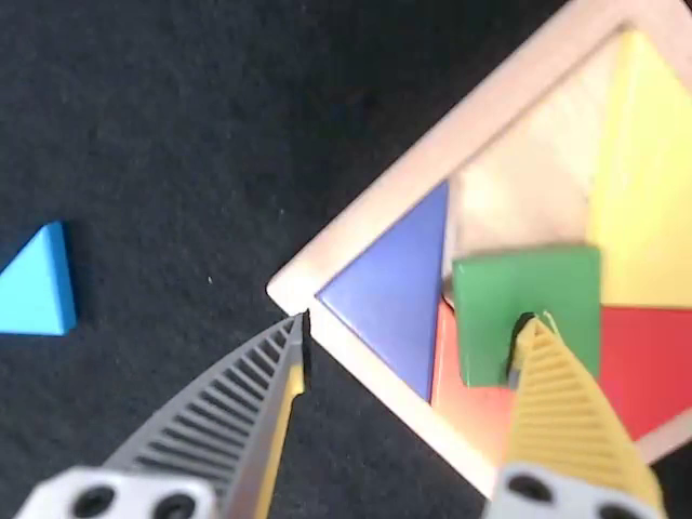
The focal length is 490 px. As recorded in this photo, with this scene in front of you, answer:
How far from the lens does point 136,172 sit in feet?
0.450

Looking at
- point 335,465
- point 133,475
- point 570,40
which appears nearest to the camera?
point 133,475

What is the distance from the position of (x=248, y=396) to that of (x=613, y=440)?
0.215ft

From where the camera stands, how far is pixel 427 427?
148 mm

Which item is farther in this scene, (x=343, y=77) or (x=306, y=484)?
(x=306, y=484)

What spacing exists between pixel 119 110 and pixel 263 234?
5.0 cm

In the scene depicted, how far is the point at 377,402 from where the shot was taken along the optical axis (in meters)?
0.156

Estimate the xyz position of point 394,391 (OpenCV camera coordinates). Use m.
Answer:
(0.018, 0.040, 0.144)

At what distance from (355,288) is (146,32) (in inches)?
3.32

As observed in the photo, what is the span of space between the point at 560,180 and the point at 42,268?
5.59 inches

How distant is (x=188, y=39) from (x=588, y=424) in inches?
4.82

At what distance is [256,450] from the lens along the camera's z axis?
0.087 m

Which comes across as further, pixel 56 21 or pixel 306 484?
pixel 306 484

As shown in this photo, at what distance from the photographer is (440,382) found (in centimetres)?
14.3

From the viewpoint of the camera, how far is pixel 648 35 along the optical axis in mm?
110

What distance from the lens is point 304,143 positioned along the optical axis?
0.130m

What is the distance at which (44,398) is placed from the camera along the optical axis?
0.165 metres

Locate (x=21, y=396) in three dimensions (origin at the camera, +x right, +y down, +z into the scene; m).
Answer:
(-0.105, 0.048, 0.165)

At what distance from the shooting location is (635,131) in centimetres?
11.8

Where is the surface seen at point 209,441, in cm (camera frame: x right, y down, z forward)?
(-2.1, 3.2, 8.4)

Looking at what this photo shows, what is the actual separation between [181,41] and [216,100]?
0.016m

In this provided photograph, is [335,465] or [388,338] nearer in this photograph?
[388,338]

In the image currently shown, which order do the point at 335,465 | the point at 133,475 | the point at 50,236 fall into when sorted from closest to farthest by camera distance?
the point at 133,475
the point at 50,236
the point at 335,465
